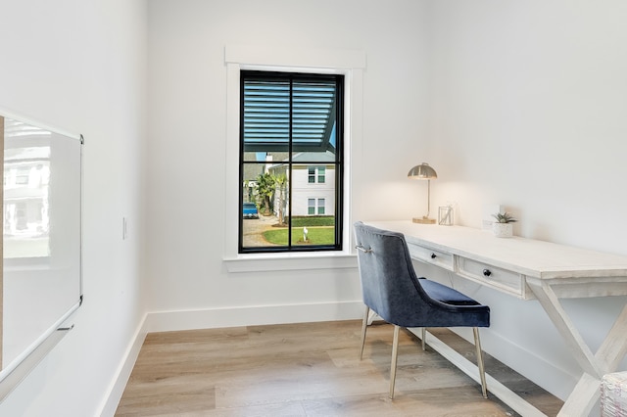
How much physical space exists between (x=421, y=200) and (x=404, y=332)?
1.10 metres

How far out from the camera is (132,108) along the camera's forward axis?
2379 mm

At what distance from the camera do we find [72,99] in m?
1.34

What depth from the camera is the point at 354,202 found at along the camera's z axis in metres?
3.21

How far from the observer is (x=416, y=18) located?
3.28 meters

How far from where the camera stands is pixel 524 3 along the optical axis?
231 centimetres

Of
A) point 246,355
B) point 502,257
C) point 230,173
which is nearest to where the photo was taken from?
point 502,257

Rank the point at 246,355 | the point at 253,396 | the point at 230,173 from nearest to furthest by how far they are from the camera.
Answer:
the point at 253,396 → the point at 246,355 → the point at 230,173

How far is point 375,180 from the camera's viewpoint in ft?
10.7

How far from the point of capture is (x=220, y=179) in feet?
9.83

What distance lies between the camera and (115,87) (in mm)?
1936

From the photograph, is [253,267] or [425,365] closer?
[425,365]

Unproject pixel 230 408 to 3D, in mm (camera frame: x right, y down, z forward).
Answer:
(-411, 995, 1952)

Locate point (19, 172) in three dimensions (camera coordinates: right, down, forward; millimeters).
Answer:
(-672, -82, 898)

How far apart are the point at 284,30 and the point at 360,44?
0.62 metres

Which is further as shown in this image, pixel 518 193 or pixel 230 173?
pixel 230 173

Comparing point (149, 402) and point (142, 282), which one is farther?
point (142, 282)

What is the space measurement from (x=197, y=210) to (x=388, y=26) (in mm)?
2142

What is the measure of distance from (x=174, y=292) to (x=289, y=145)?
4.77 ft

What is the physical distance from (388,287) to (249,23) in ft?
7.37

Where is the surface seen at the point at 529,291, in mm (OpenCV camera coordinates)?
(869, 333, 1581)

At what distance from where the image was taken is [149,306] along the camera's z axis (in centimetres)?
292

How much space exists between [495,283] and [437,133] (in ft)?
5.84
